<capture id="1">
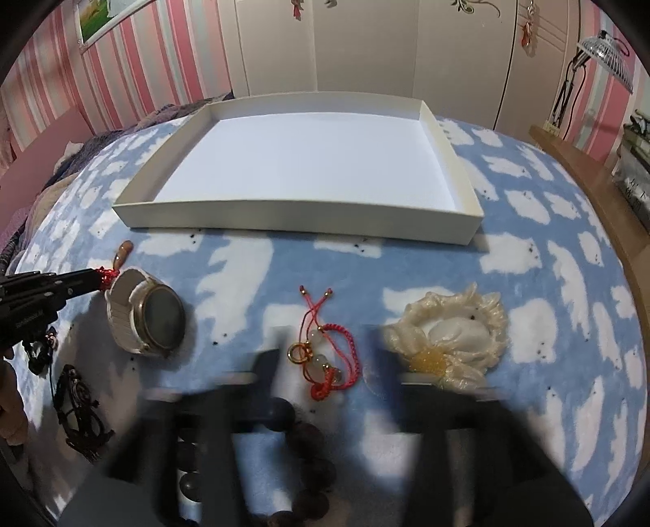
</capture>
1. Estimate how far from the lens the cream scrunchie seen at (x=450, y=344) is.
~10.7cm.
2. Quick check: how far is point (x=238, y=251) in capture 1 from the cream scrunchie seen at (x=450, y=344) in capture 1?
~15.2cm.
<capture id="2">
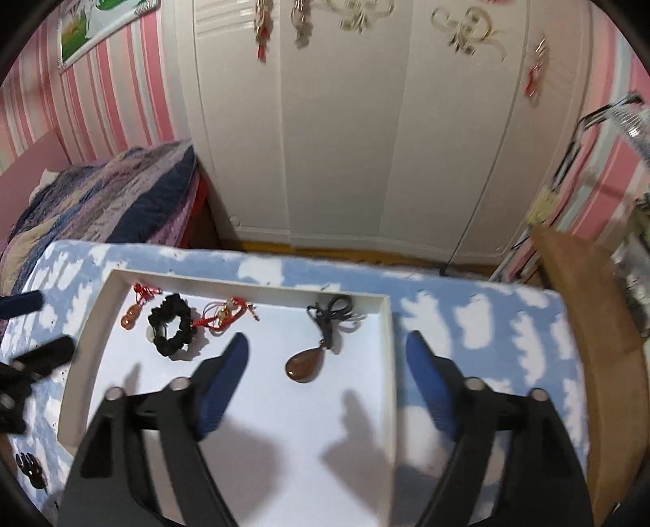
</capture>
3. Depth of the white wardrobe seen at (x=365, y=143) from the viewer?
~77.5cm.
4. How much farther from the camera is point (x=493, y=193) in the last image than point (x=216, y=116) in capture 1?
49.9cm.
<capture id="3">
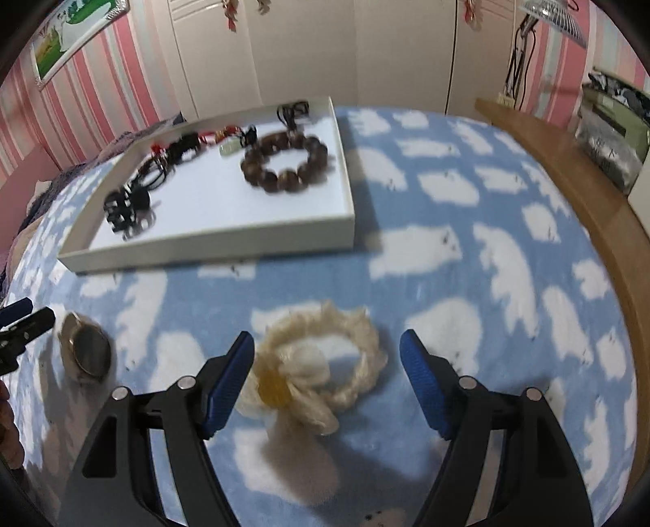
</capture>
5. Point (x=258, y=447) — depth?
~10.7cm.
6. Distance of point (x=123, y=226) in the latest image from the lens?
~19.2cm.
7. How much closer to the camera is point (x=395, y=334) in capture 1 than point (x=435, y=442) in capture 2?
3.7cm.
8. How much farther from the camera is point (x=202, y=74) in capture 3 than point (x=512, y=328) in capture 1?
57.3cm.
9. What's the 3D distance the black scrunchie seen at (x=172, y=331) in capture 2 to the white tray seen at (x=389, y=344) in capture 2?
~21.3cm.
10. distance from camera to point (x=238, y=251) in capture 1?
~17.7cm.
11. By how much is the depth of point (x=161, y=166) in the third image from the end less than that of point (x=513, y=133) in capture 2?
37.0cm.
